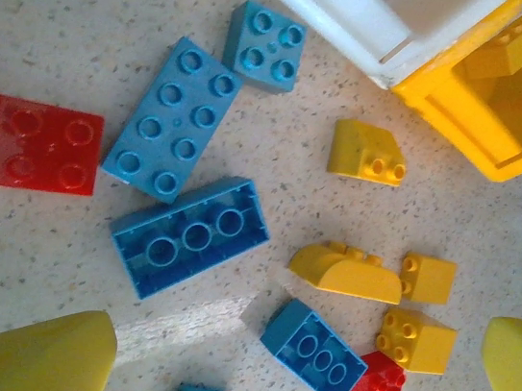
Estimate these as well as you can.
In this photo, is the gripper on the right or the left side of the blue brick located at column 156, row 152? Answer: Right.
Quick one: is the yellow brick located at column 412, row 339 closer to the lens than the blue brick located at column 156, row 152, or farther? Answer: Farther.
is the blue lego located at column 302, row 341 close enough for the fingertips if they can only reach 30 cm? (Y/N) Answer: Y.
